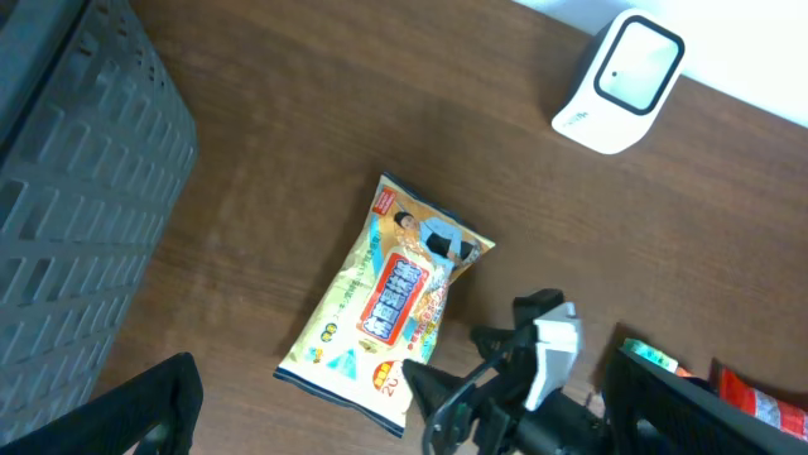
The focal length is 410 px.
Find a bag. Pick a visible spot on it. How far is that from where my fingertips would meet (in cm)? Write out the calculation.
Where the fingertips would meet: pixel (400, 373), depth ≈ 9.5 cm
Bag: pixel (371, 327), depth ≈ 39.9 cm
Ahead = object depth - fingertip depth = 39.9 - 9.5 = 30.4 cm
Right of the fingertips ≈ -3.1 cm
Down from the fingertips ≈ 6.3 cm
Straight-line distance = √(ahead² + right² + down²) = √(30.4² + (-3.1)² + 6.3²) = 31.2 cm
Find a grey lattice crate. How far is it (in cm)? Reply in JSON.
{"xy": [99, 144], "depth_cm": 23.0}
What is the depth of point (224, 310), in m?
0.407
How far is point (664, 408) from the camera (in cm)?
7.4
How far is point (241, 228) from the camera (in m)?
0.417
